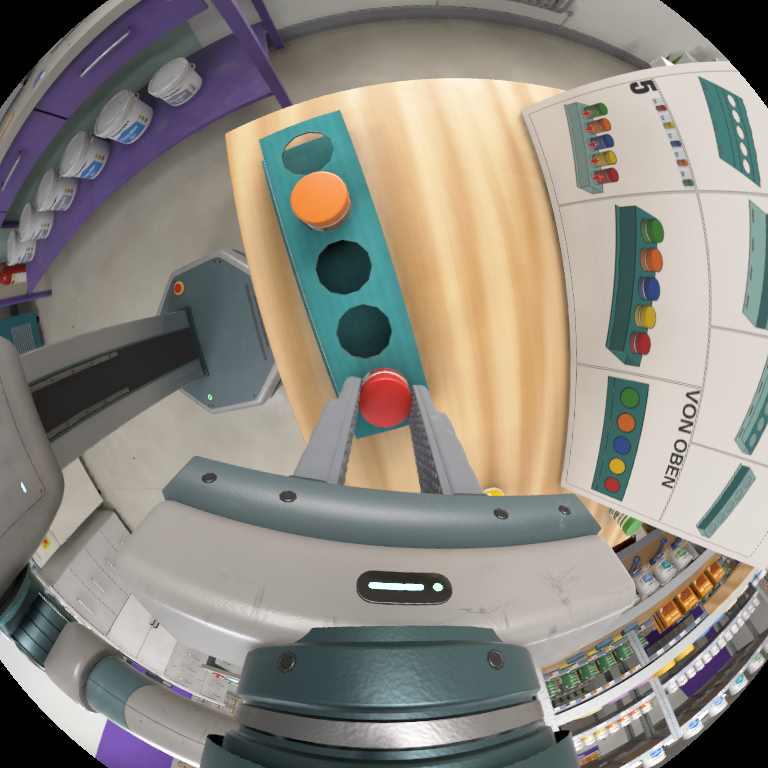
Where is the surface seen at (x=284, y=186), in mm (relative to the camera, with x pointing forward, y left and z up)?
(165, 73, 144)

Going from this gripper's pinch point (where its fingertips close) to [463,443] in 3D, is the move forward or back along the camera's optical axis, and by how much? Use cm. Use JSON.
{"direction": "forward", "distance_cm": 6.5}

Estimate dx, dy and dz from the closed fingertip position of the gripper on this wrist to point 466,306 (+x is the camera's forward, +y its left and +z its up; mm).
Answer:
(22, -70, 75)

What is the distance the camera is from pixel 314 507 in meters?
0.07

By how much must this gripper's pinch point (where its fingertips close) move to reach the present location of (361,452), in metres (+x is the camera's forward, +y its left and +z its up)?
(0.067, 0.023, -0.058)

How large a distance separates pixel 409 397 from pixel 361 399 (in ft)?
0.11

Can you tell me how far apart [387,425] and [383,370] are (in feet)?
0.13

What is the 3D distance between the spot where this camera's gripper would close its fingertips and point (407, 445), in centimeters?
8.6

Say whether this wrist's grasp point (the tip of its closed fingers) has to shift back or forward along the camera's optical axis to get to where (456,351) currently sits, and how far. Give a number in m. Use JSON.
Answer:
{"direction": "forward", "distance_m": 0.035}

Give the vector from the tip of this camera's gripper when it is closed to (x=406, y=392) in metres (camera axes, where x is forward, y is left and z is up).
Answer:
(-0.017, -0.014, 0.003)

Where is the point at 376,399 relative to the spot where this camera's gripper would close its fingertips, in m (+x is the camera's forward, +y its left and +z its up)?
(-0.015, 0.006, -0.001)

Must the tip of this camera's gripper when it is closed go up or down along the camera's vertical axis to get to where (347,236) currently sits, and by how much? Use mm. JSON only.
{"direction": "up", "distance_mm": 112}

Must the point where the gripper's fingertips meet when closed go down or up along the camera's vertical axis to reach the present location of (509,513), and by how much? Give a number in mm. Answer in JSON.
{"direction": "down", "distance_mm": 28}

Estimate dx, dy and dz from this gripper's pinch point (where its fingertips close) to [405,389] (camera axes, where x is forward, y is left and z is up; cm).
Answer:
(-1.7, -1.4, 0.5)

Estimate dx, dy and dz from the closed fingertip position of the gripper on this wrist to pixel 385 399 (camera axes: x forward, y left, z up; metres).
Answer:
(-0.015, 0.000, -0.001)

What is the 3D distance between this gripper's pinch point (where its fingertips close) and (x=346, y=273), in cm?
10.5

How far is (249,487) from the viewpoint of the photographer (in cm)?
6.7

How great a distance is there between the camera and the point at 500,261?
217 millimetres

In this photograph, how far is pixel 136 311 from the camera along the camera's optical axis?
3.343ft
